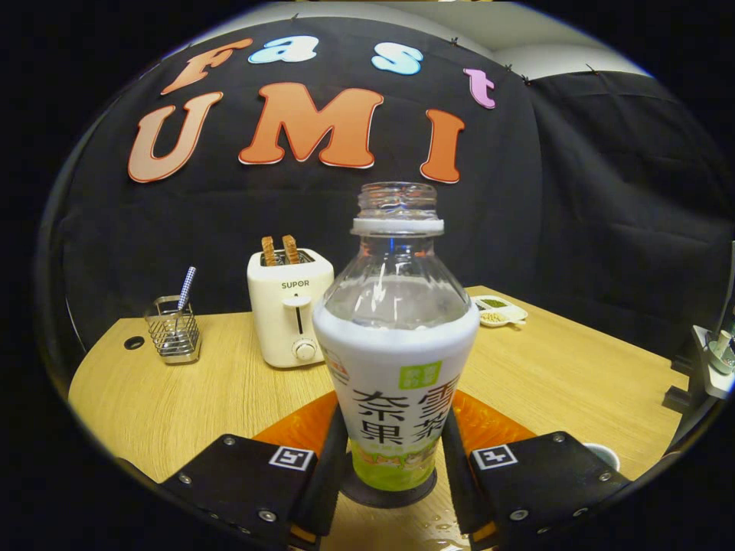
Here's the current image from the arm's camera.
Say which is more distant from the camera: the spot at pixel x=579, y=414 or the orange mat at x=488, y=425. the spot at pixel x=579, y=414
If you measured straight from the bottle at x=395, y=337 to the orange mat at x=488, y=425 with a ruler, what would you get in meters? around 0.073 metres
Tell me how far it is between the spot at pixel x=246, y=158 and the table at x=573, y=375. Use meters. around 0.812 metres
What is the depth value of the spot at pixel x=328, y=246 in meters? around 0.613 metres
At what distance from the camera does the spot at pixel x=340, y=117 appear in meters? around 0.528 metres
